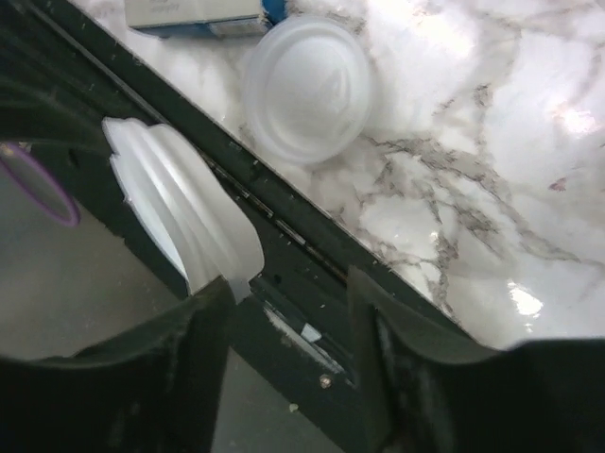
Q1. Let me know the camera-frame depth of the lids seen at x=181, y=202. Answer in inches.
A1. Its depth is about 5.1 in.

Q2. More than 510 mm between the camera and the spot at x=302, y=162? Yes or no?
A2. No

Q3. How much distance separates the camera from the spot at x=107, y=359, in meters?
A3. About 0.065 m.

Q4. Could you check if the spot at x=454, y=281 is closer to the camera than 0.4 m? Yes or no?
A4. Yes

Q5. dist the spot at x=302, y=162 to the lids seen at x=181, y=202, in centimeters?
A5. Approximately 12.4 cm.

